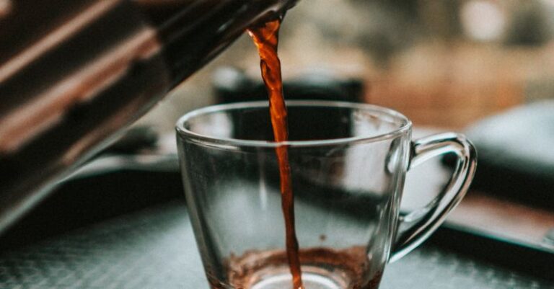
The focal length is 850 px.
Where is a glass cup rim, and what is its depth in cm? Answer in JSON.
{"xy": [292, 143], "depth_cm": 25.9}
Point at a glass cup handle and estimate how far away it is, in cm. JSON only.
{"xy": [446, 199], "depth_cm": 30.0}
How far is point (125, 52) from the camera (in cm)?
20.1
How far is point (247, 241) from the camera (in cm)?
28.1
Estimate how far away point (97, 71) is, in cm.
19.8
